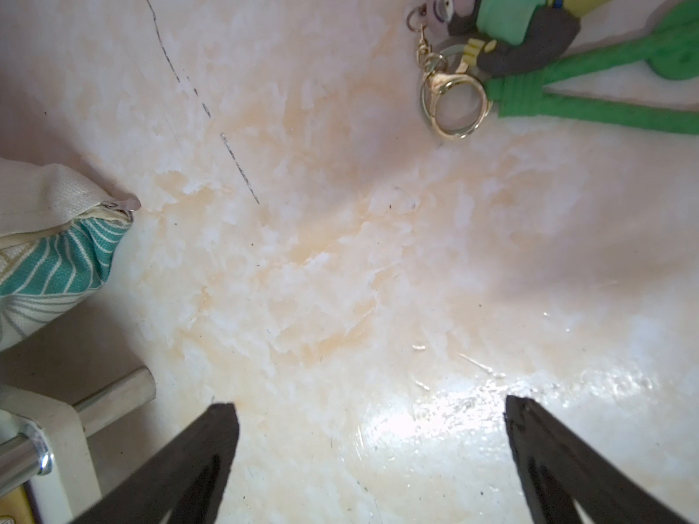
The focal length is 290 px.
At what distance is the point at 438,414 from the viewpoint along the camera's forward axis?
0.15 metres

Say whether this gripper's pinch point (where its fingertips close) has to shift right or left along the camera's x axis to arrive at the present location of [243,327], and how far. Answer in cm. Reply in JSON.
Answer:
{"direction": "left", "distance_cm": 7.5}

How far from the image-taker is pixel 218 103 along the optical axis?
17.0cm

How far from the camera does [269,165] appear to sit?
164mm

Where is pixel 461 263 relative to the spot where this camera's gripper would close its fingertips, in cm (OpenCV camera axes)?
(4.4, -4.9, 3.5)

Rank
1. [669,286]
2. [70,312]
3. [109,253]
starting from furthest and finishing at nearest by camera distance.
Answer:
[70,312], [109,253], [669,286]

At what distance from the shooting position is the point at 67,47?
0.21m

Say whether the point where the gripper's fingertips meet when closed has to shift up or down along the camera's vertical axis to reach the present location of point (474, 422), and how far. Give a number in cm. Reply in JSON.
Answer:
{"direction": "down", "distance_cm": 2.5}

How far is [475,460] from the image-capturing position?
147 millimetres

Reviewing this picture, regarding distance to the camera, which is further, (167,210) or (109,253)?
(109,253)

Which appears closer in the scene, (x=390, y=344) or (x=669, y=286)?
(x=669, y=286)

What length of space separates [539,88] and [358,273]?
10.4cm

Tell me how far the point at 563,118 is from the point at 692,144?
0.04 m

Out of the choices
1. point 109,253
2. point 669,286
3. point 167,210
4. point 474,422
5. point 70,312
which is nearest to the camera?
point 669,286

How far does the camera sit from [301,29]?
0.463ft

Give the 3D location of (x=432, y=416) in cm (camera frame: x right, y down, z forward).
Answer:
(4.4, 7.5, 15.3)

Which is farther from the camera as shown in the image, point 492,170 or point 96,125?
point 96,125

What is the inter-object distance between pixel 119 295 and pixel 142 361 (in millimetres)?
53

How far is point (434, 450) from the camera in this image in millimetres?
156

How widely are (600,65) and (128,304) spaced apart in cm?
31.2

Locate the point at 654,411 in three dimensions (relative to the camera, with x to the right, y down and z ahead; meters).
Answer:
(0.123, 0.056, 0.111)

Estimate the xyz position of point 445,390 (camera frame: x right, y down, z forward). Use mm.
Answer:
(49, 61, 147)

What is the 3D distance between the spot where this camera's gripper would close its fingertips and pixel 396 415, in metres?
0.07

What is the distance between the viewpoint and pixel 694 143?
0.09 m

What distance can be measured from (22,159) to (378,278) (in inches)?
12.59

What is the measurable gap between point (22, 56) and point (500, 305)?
0.37 meters

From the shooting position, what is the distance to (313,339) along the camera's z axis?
175mm
